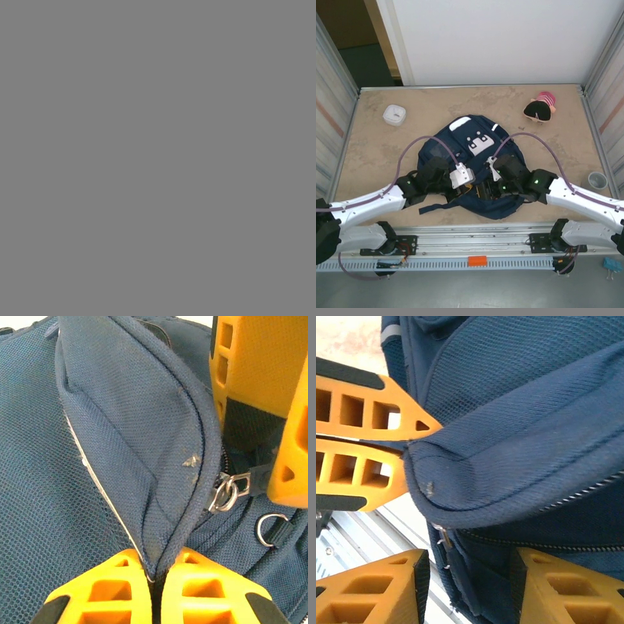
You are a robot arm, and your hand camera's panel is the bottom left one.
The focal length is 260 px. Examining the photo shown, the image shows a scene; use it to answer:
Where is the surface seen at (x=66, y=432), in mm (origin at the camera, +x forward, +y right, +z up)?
(150, -50, 22)

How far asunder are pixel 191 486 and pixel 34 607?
0.287 ft

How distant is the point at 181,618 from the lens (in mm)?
54

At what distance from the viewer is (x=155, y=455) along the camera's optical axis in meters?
0.092

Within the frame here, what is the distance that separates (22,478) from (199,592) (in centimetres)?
10.9

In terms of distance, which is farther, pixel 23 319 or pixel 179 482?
pixel 23 319

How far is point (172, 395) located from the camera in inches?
3.37

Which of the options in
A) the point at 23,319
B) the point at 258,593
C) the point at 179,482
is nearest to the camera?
the point at 258,593

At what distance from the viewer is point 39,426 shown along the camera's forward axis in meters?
0.154

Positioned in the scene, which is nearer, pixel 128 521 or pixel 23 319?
pixel 128 521

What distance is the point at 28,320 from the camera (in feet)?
1.159

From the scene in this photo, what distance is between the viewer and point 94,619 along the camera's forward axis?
0.193 feet

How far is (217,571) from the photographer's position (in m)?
0.072

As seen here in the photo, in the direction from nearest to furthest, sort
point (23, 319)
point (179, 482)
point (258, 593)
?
point (258, 593) → point (179, 482) → point (23, 319)

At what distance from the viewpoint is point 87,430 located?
0.108 meters

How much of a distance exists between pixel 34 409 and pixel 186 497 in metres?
0.124

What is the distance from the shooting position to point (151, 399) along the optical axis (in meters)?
0.090

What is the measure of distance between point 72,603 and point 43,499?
0.082 m

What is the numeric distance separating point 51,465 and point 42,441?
0.061 ft

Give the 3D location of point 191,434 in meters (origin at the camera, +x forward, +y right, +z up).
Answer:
(0.083, 0.012, 0.011)

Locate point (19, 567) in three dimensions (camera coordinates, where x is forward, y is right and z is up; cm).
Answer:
(11.7, -6.1, -4.4)

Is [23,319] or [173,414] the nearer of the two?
[173,414]

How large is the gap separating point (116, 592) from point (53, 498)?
0.074 metres
